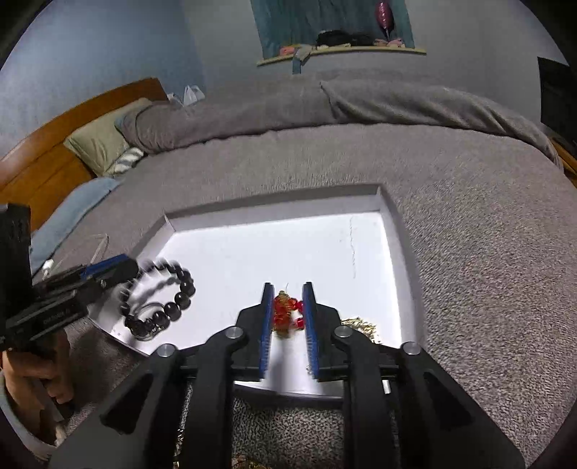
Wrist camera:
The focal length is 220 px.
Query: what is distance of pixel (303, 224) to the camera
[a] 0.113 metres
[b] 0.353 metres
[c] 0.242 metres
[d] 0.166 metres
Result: c
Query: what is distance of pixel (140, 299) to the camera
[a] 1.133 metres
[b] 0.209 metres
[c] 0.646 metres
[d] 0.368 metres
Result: b
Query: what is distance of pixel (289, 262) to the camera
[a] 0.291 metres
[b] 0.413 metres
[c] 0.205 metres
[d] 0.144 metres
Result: c
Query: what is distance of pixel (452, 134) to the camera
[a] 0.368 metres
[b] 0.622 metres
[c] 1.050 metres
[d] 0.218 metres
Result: a
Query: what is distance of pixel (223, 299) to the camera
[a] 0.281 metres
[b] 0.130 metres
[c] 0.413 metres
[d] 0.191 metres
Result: d
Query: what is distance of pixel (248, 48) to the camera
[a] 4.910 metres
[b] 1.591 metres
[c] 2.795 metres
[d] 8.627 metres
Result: b
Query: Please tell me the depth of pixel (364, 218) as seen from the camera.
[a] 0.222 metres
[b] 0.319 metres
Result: a
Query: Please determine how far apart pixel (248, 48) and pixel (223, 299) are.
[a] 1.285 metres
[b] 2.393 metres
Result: b
